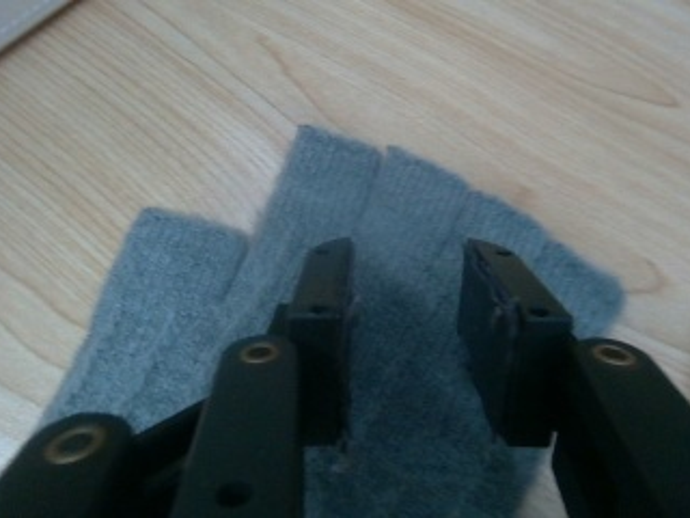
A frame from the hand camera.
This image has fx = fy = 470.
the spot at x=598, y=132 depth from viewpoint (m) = 0.142
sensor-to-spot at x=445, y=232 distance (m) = 0.102
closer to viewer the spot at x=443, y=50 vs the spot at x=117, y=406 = spot at x=117, y=406
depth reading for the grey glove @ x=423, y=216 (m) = 0.104
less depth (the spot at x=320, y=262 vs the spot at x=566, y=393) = spot at x=566, y=393
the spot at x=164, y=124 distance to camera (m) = 0.138
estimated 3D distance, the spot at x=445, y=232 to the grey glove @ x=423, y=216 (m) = 0.006
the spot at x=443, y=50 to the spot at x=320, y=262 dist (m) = 0.101
